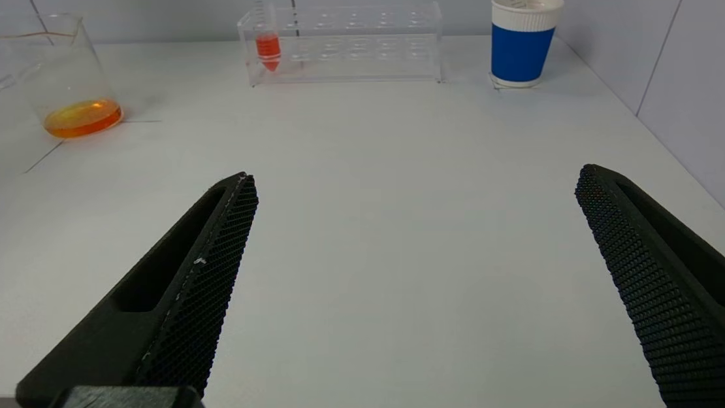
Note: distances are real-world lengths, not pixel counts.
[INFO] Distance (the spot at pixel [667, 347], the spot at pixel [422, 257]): 21.3 cm
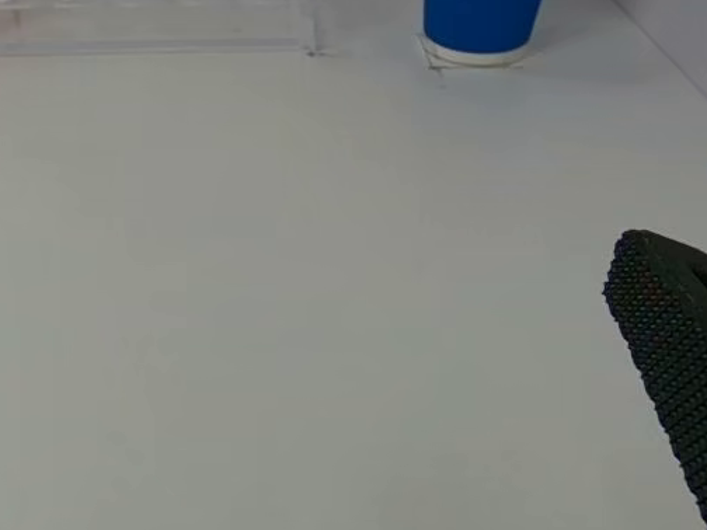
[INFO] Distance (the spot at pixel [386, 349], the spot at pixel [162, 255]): 10.1 cm
